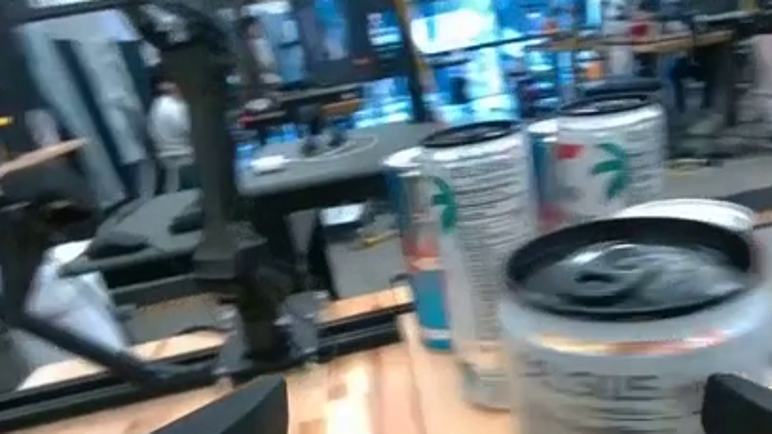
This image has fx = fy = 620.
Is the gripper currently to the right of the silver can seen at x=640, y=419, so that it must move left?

No.

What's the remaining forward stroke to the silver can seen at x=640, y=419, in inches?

The silver can seen at x=640, y=419 is 0.2 inches ahead.

